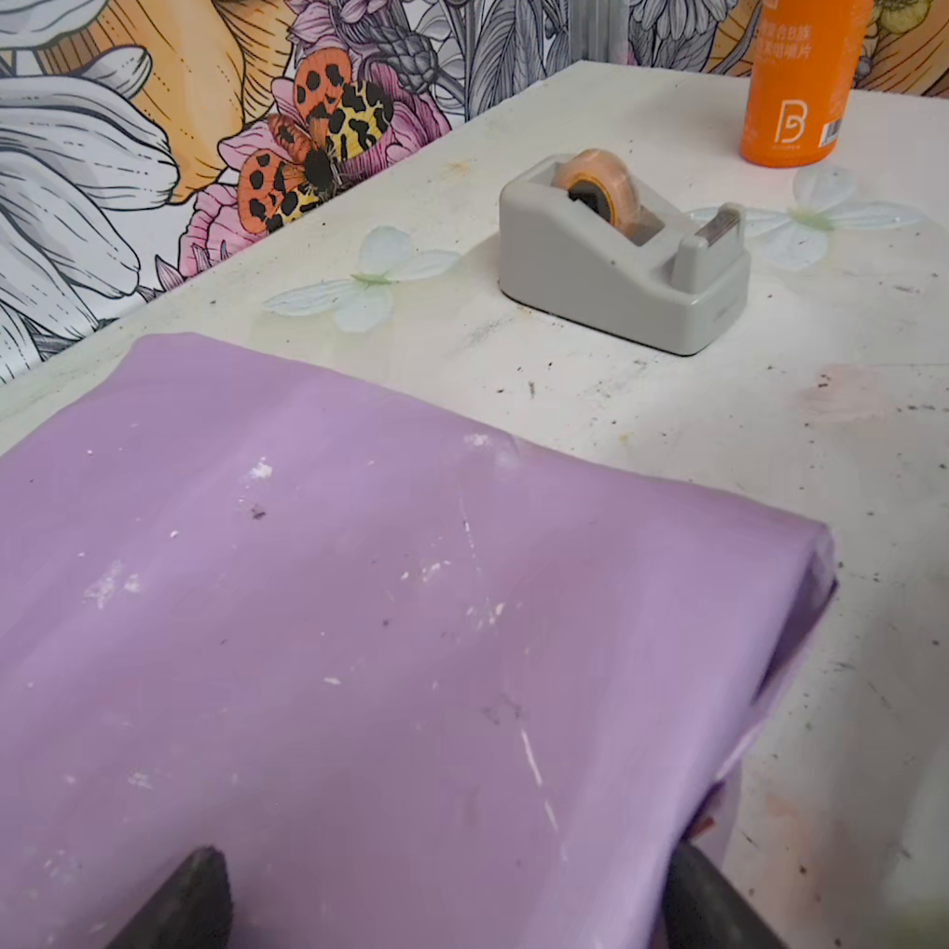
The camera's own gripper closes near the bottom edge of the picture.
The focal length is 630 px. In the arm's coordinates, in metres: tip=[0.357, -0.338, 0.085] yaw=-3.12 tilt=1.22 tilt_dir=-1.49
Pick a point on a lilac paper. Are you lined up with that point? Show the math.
Lilac paper: pixel (286, 622)
Where the gripper would land, going straight down: (442, 892)
Error right in the image ≈ -0.032 m
Error up in the image ≈ 0.048 m
Image right, in the arm's axes = (cos(yaw), sin(yaw)) = (cos(-3.12), sin(-3.12)) = (-1.000, -0.022)
Image up, in the arm's axes = (-sin(yaw), cos(yaw)) = (0.022, -1.000)
Move = error right × image right + error up × image up = -0.032 × (-1.000, -0.022) + 0.048 × (0.022, -1.000) = (0.033, -0.047) m
Goal = tip + move = (0.357, -0.338) + (0.033, -0.047) = (0.390, -0.385) m
Length of the move = √(0.033² + (-0.047)²) = 0.057 m
Lined up (within 0.02 m)? 0.057 ≥ 0.02, so no
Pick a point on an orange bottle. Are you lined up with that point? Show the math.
Orange bottle: pixel (820, 81)
Where the gripper would land, going straight down: (442, 892)
Error right in the image ≈ 0.206 m
Error up in the image ≈ 0.369 m
Image right, in the arm's axes = (cos(yaw), sin(yaw)) = (cos(-3.12), sin(-3.12)) = (-1.000, -0.022)
Image up, in the arm's axes = (-sin(yaw), cos(yaw)) = (0.022, -1.000)
Move = error right × image right + error up × image up = 0.206 × (-1.000, -0.022) + 0.369 × (0.022, -1.000) = (-0.198, -0.374) m
Goal = tip + move = (0.357, -0.338) + (-0.198, -0.374) = (0.159, -0.712) m
Length of the move = √((-0.198)² + (-0.374)²) = 0.423 m
Lined up (within 0.02 m)? 0.423 ≥ 0.02, so no
